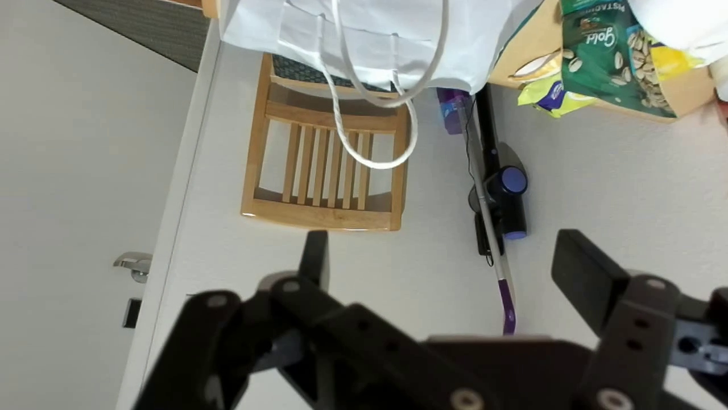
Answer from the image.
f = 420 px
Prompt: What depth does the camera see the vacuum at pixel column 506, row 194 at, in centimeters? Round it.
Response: 132 centimeters

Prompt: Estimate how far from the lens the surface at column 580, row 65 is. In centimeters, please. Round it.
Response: 48 centimeters

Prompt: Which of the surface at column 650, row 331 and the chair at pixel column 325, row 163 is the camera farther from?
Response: The chair at pixel column 325, row 163

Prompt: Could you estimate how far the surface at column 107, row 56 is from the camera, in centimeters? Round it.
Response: 160 centimeters

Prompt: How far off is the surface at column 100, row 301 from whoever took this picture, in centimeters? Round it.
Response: 143 centimeters

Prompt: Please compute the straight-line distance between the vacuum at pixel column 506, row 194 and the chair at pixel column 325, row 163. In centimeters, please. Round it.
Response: 59 centimeters

